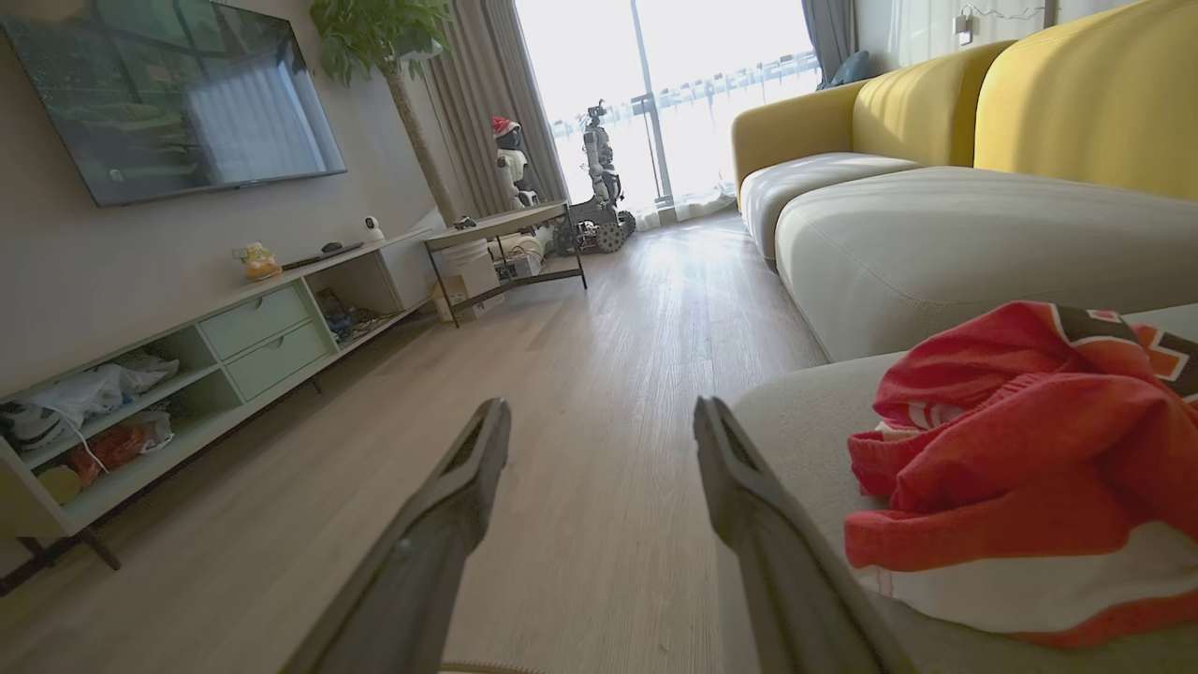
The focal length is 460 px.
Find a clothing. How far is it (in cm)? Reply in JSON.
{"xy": [1029, 455], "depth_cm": 19.0}
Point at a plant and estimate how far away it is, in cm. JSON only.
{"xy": [376, 31], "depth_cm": 253.6}
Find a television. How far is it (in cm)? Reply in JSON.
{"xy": [172, 78], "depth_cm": 165.9}
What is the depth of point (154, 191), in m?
1.55
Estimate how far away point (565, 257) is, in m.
3.40
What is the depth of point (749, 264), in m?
2.12
